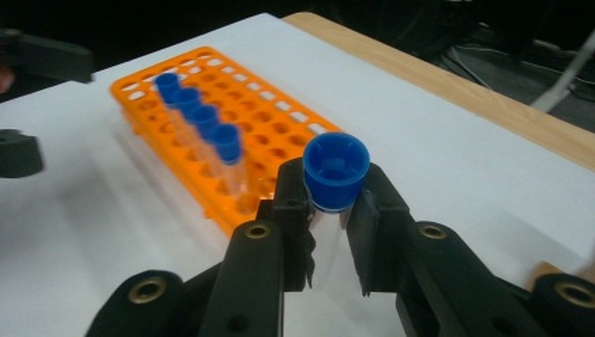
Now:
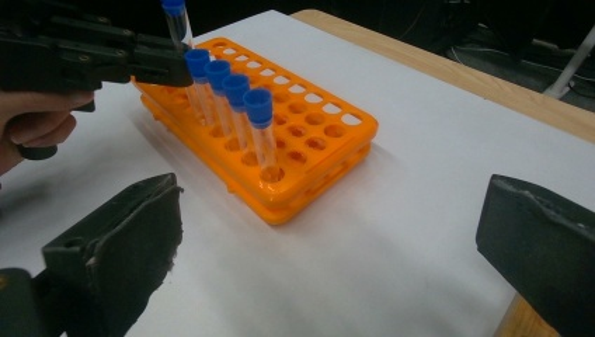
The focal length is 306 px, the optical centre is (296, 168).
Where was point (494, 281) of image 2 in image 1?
hidden
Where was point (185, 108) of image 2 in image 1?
[163, 128]
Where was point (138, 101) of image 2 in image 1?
[118, 113]
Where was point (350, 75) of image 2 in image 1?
[340, 86]
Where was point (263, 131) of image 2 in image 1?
[231, 167]
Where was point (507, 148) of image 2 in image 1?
[497, 170]
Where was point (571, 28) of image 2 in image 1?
[573, 29]
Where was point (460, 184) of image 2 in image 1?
[447, 210]
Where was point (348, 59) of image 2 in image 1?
[339, 69]
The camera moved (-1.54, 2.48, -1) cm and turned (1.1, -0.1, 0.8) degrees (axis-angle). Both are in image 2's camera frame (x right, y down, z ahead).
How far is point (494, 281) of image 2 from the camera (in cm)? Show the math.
Same point in image 1: hidden, so can't triangulate
Depth ≈ 21.1 cm
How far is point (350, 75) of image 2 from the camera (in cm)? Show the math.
Same point in image 1: (340, 86)
Lens distortion: small
Without the rotation = (340, 86) rotated by (-1.1, 0.1, -0.8) degrees = (339, 92)
Parallax in y = 92 - 75 = 17 px
Pixels from centre = 92 - 168 = -76 px
Depth = (focal length * move down - pixels from centre * move ahead) / parallax = (306 * 2.48 - (-76) * (-1)) / 17 = (758.88 - 76) / 17 = 682.88 / 17 = 40.2 cm
